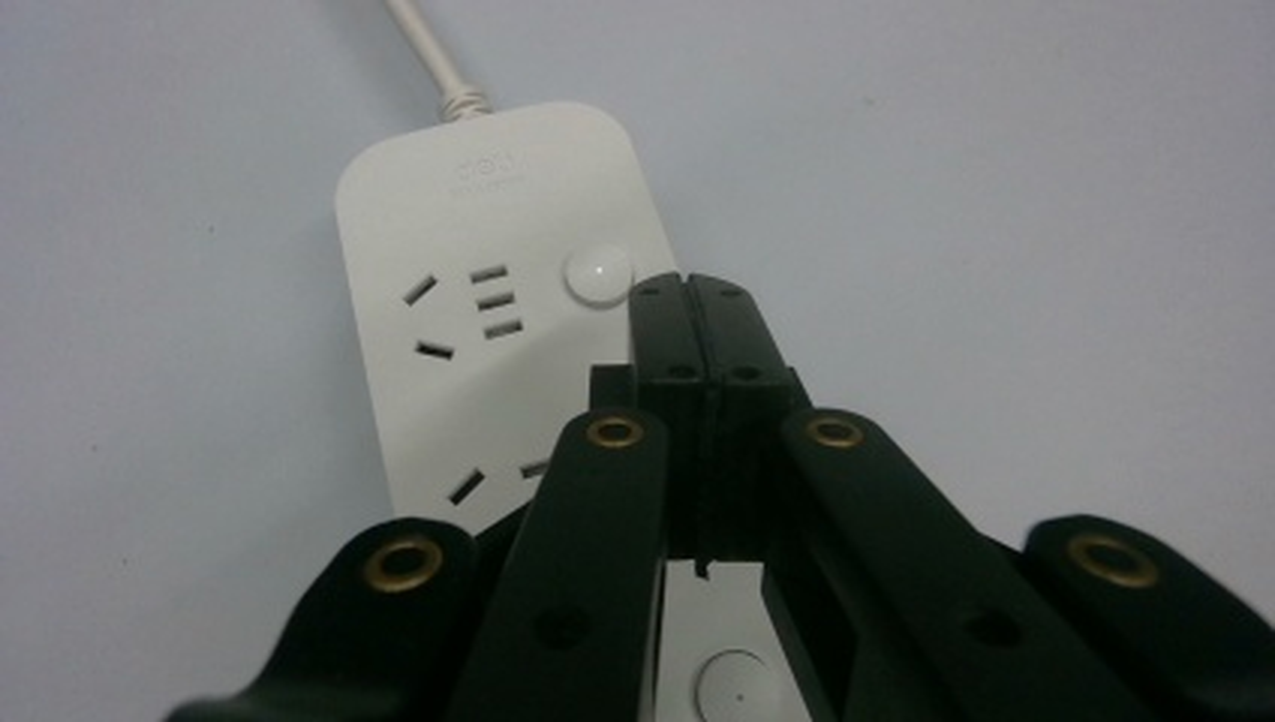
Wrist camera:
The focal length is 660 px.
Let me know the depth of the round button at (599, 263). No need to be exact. around 5 in
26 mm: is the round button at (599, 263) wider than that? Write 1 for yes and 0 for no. 0
